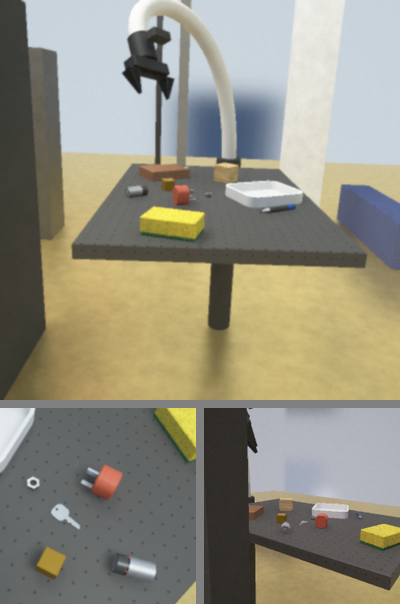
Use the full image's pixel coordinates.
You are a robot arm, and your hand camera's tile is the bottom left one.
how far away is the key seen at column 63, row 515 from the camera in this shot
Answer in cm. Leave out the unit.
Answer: 40.4
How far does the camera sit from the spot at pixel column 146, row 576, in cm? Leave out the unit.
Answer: 38.0
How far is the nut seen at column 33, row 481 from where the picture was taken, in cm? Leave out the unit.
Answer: 41.3
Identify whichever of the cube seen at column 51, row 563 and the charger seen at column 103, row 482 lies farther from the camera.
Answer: charger
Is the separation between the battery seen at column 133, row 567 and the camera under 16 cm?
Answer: No
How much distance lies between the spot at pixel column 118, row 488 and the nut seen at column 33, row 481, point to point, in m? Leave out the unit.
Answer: 0.129
